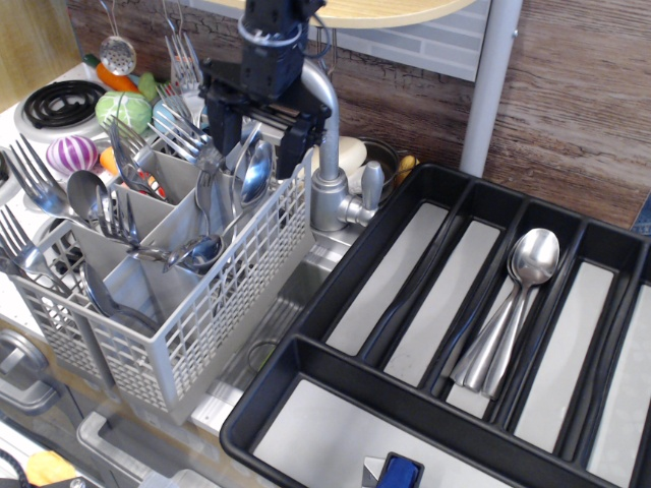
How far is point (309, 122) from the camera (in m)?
0.435
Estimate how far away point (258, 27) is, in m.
0.392
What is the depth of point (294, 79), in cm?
44.4
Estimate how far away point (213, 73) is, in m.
0.436
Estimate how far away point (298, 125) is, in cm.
43.4
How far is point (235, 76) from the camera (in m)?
0.437
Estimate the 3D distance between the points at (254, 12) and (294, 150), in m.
0.099
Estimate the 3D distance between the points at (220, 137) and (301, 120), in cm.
7.1
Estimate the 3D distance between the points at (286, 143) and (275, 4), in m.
0.099
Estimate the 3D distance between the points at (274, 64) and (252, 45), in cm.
2.0
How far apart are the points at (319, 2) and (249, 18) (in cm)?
4.8
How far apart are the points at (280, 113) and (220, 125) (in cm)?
4.7
